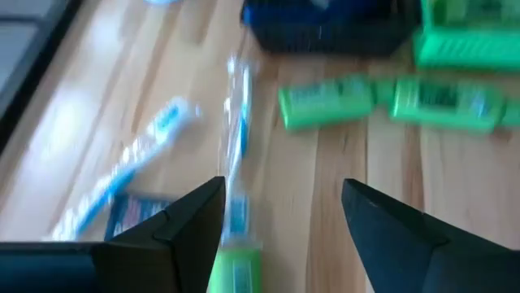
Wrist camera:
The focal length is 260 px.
Q: Which half of the photo, right or left, would you crop off to keep the part of the black basket @ (367, 32)? Format: JSON
A: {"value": "left"}
Q: Using clock directions with 12 straight ahead, is the green basket @ (468, 36) nearer 3 o'clock or 9 o'clock for someone behind the camera facing the same way? Format: JSON
A: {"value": "3 o'clock"}
Q: On a centred gripper, which side is a bumper pad against the black basket @ (367, 32) least needed, left or right? Format: JSON
A: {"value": "left"}
Q: To get the green basket @ (468, 36) more centred, should the arm rotate the camera a bit left? Format: JSON
A: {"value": "no"}
